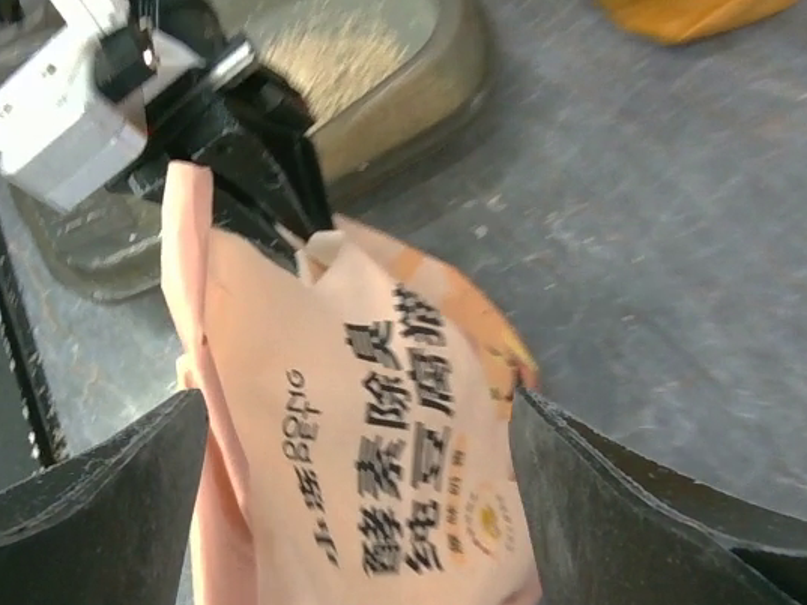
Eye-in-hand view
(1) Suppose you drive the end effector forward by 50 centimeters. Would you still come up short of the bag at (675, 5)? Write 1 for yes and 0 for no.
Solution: 0
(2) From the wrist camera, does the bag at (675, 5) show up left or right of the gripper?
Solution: right
